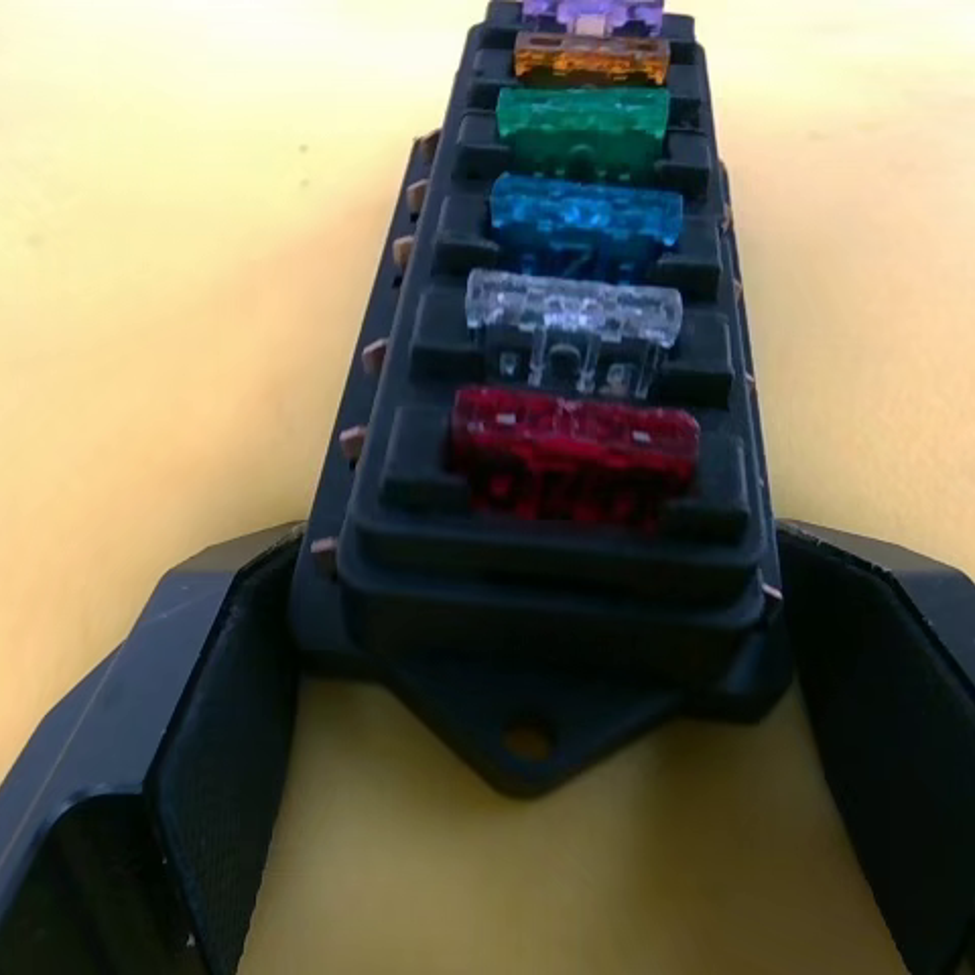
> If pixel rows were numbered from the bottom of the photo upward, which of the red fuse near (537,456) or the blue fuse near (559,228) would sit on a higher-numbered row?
the blue fuse
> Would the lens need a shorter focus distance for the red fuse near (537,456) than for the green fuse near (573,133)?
yes
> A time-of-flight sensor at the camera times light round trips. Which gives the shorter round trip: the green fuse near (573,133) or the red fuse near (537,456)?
the red fuse
